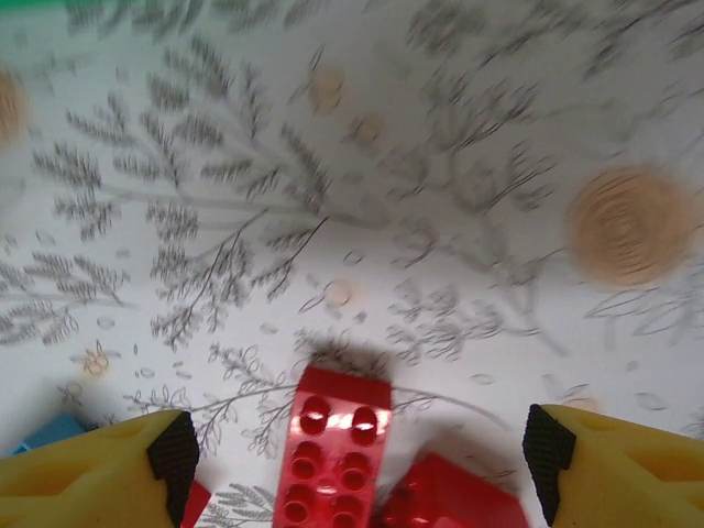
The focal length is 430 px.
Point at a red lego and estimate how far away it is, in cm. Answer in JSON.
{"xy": [336, 451], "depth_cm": 13.8}
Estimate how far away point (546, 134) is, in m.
0.14
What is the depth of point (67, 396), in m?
0.16
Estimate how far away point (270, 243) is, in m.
0.15
